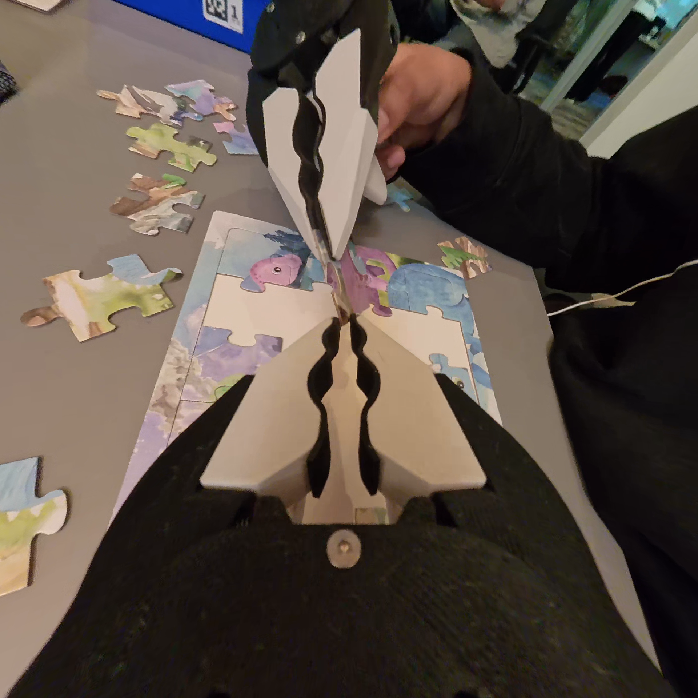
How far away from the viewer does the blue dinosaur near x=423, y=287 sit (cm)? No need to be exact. Its depth is about 25 centimeters.
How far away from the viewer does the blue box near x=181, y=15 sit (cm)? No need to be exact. Its depth is about 32 centimeters.
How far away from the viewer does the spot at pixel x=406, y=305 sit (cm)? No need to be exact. Its depth is about 23 centimeters.
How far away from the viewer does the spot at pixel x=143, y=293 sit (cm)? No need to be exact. Its depth is about 17 centimeters.
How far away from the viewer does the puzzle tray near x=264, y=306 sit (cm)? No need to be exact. Its depth is about 19 centimeters.
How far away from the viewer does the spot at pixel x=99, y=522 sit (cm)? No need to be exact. Its depth is about 12 centimeters.
